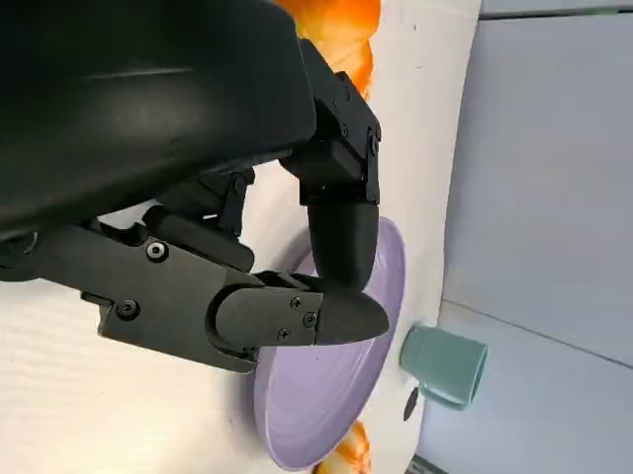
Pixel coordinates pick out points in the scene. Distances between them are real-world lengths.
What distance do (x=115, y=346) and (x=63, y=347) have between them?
22 millimetres

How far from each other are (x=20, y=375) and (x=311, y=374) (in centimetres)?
22.6

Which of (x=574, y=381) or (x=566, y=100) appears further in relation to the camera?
(x=574, y=381)

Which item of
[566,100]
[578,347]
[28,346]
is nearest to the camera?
[28,346]

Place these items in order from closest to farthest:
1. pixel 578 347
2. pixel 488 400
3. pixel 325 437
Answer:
1. pixel 325 437
2. pixel 578 347
3. pixel 488 400

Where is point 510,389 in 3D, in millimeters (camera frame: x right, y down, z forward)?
(310, 249, 634)

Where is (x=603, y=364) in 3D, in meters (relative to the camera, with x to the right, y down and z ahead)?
(0.395, 0.178, 0.539)

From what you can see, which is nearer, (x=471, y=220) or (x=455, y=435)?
(x=471, y=220)

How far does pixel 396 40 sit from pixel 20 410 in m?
0.347

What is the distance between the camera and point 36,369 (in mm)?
146

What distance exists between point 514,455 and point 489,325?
9.97 inches

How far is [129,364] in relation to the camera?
18.0 cm

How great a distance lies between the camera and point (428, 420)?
76.2 centimetres

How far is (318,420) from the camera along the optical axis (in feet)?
1.146

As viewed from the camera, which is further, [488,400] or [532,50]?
[488,400]

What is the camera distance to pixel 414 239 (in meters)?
0.497

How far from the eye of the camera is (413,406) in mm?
698

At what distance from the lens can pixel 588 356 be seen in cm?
54.7

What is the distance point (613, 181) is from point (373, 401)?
1.318 feet

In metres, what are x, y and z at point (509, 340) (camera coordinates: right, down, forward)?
(0.296, 0.161, 0.609)

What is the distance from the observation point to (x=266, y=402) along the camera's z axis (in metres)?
0.247

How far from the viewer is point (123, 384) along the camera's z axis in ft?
0.590

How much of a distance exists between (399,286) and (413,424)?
488 mm
